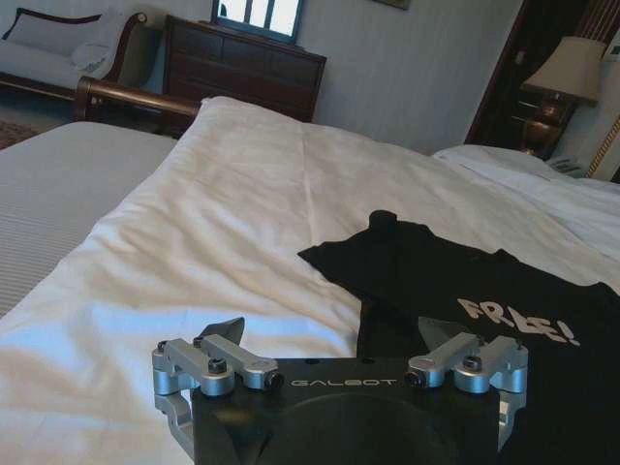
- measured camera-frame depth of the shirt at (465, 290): 0.58 metres.
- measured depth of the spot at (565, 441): 0.36 metres.
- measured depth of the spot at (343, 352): 0.37 metres.
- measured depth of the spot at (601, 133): 2.22 metres.
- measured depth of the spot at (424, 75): 3.39 metres.
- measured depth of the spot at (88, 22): 2.90 metres.
